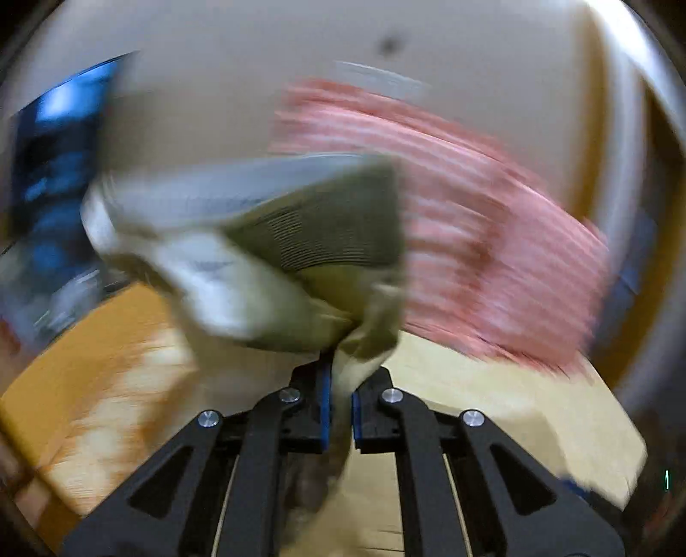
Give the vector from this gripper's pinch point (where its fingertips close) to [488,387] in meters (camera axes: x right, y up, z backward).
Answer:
(0.244, -0.144, -0.233)

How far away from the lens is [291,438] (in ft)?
0.204

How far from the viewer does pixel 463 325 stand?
49.5cm

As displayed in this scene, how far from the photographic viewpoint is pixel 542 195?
1.556 feet

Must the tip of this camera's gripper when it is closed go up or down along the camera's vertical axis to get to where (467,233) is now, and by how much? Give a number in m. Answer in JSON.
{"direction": "up", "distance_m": 0.131}

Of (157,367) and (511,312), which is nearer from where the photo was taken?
(157,367)

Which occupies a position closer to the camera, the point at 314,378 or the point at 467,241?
the point at 314,378

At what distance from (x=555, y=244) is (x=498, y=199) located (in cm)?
17.3

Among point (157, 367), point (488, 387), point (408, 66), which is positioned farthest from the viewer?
point (408, 66)

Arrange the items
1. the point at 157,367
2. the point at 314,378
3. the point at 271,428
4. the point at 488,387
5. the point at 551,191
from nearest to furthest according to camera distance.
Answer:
the point at 271,428, the point at 314,378, the point at 157,367, the point at 488,387, the point at 551,191

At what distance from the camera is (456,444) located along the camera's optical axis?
61 millimetres

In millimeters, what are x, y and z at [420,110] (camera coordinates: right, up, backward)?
(175, 379, -476)

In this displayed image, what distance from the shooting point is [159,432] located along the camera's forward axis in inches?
6.53

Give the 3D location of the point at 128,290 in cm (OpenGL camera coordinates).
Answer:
(-34.7, -1.5, -32.4)

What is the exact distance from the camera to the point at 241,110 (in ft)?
1.667

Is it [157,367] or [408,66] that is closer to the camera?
[157,367]

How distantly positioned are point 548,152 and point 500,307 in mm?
452

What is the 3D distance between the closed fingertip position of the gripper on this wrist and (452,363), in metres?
0.352

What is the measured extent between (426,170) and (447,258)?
17.9 centimetres

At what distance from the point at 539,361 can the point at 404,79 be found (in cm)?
73.4

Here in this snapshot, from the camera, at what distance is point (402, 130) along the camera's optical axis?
460mm

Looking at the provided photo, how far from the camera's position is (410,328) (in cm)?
47.9

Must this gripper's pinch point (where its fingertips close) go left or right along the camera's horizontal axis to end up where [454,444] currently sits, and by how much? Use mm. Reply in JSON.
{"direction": "right", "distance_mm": 33}

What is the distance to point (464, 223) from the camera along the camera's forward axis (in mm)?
485

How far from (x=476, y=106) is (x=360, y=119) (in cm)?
29.4

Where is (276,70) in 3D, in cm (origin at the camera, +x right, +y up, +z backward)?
(-15.8, 50.6, -46.8)

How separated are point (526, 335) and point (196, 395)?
0.616 m
